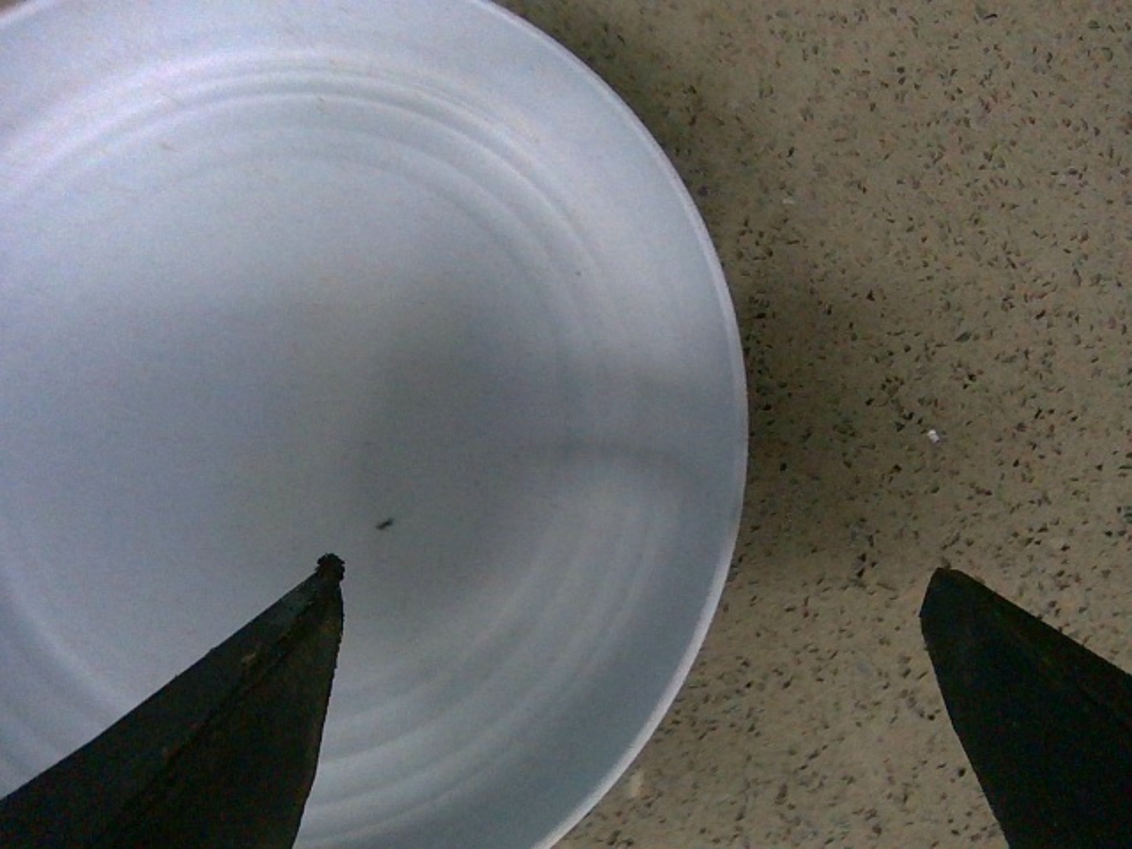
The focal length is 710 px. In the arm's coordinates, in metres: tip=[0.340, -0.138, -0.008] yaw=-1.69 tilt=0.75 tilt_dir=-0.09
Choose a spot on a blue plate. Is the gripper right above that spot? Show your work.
Blue plate: pixel (356, 319)
Going straight down, the gripper lands at: (606, 592)
Offset right in the image ≈ -0.061 m
Offset up in the image ≈ 0.065 m
Image right, in the arm's axes = (cos(yaw), sin(yaw)) = (cos(-1.69), sin(-1.69)) = (-0.119, -0.993)
Image up, in the arm's axes = (-sin(yaw), cos(yaw)) = (0.993, -0.119)
Move = offset right × image right + offset up × image up = -0.061 × (-0.119, -0.993) + 0.065 × (0.993, -0.119) = (0.072, 0.053) m
Target = tip + move = (0.340, -0.138) + (0.072, 0.053) = (0.412, -0.085) m
Length of the move = √(0.072² + 0.053²) = 0.089 m
Lined up (within 0.02 m)? 0.089 ≥ 0.02, so no
